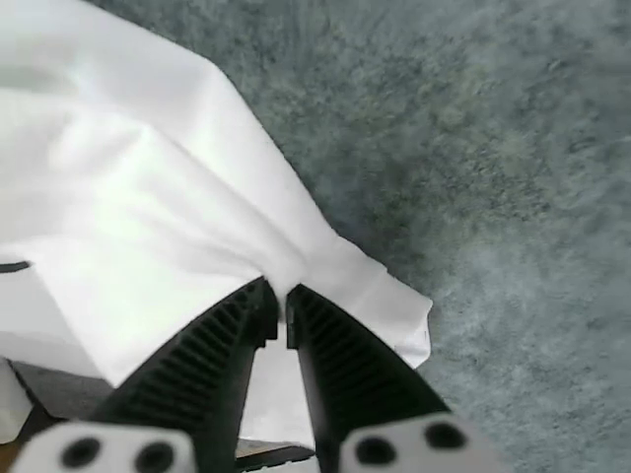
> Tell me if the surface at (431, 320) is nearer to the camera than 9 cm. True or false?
false
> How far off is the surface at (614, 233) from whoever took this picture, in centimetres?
~15.0 cm
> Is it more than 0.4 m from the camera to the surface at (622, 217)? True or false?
false
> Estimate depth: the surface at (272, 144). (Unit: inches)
~5.1 in
